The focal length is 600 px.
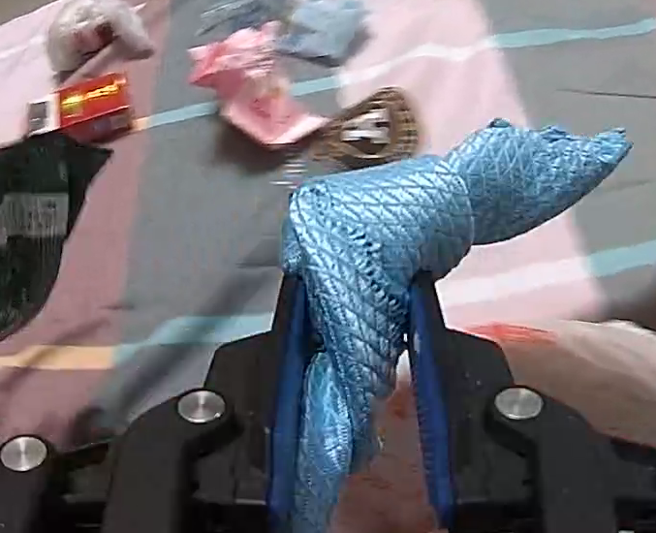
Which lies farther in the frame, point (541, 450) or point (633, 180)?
point (633, 180)

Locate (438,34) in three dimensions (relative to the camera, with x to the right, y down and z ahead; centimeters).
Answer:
(8.8, -18.4, 44.6)

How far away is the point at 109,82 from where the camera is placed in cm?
45.5

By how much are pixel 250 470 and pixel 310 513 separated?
3.1 cm

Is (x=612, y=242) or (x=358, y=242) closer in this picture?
(x=358, y=242)

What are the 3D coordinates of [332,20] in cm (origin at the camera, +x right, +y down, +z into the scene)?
(0.3, -19.5, 44.8)

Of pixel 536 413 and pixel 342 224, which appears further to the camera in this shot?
pixel 342 224

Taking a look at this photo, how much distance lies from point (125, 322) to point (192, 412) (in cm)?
28.5

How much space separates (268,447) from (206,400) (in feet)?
0.040

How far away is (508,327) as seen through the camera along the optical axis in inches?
11.48

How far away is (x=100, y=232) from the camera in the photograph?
397mm

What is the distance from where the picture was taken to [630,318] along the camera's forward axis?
300mm

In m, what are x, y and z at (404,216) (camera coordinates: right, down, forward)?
(0.016, -0.010, 0.123)

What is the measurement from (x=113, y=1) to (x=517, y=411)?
0.540 m

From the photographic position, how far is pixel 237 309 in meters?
0.341

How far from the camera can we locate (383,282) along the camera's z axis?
11.8 centimetres

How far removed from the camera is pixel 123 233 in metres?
0.392

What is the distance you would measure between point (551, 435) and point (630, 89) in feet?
1.259

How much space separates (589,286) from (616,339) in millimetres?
41

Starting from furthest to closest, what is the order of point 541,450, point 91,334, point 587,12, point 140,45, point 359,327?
point 140,45
point 587,12
point 91,334
point 359,327
point 541,450

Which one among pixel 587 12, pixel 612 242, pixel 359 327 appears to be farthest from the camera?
pixel 587 12

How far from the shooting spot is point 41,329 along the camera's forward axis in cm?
35.4

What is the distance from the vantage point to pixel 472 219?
132 mm
